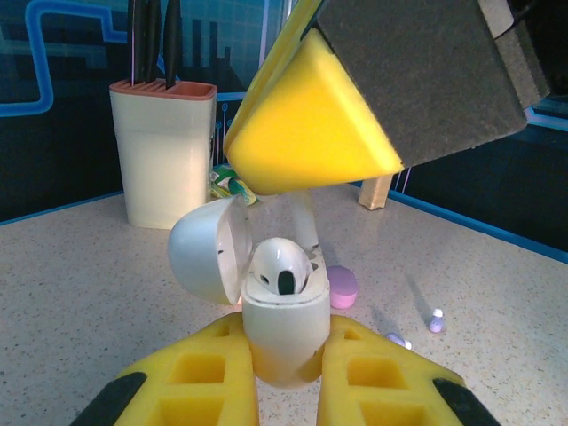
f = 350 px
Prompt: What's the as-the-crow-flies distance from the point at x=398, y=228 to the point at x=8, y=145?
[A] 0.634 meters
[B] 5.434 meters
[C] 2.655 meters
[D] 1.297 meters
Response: [A] 0.634 meters

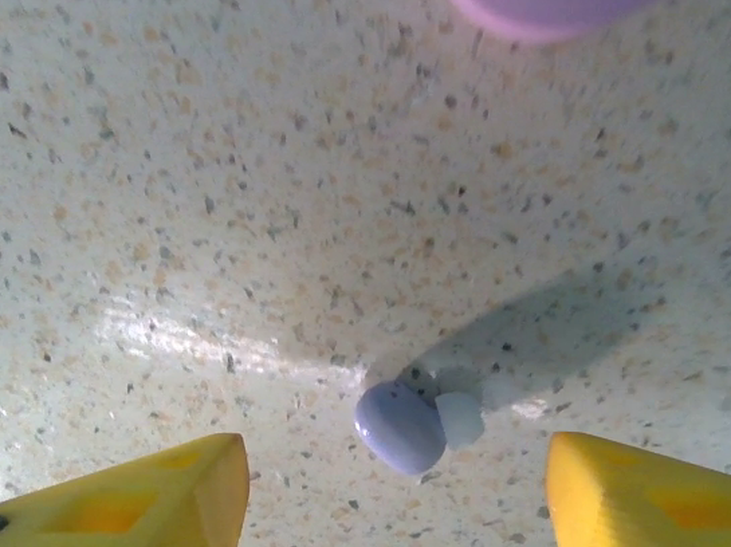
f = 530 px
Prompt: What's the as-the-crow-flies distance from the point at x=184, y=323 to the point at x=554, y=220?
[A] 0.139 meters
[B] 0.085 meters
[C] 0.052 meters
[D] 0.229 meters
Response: [B] 0.085 meters

